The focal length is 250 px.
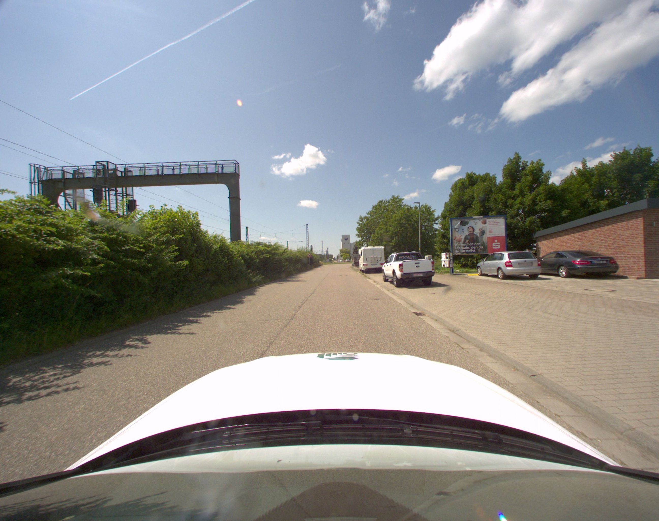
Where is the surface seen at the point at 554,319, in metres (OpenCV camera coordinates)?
(4.74, 1.28, 5.29)

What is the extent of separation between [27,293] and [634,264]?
20.1 m

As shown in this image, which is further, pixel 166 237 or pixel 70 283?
pixel 166 237

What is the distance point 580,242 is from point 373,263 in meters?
15.3

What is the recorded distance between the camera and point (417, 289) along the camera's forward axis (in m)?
11.5

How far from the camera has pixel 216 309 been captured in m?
7.88

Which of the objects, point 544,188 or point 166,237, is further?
point 544,188

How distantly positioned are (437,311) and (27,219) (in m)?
9.14

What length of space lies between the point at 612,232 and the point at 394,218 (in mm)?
19710

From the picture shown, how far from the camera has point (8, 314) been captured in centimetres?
427

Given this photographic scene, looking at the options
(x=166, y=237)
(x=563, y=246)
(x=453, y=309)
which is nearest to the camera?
(x=453, y=309)

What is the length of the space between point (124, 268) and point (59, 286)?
147 centimetres

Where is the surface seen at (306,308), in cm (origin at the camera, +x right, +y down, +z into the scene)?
(-87, 154, 772)

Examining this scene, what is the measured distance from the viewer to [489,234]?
1813 cm

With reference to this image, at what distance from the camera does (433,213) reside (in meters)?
32.9

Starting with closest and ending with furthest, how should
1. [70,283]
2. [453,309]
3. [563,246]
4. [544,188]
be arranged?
[70,283]
[453,309]
[563,246]
[544,188]

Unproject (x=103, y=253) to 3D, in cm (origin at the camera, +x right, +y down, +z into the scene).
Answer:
(-518, -13, 553)

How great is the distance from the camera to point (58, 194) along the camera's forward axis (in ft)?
67.1

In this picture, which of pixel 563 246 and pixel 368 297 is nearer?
pixel 368 297

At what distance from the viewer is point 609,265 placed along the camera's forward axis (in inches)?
442

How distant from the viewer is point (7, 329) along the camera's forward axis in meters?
3.98

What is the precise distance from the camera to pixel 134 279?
21.1ft

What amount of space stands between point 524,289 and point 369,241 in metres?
26.1
